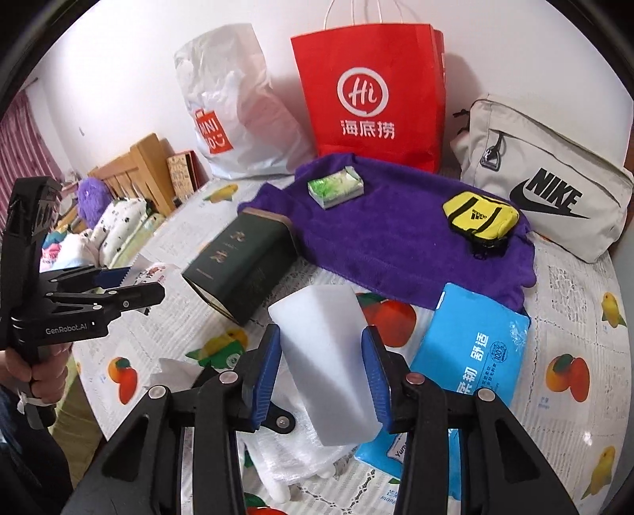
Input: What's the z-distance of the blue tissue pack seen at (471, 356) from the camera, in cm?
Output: roughly 14.0 cm
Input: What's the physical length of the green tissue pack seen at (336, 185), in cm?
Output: roughly 8.0 cm
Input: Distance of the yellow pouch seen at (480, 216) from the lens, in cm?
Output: roughly 26.7 cm
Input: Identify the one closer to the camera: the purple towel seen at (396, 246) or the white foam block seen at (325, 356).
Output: the white foam block
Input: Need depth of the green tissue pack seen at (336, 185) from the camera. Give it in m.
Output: roughly 0.347 m
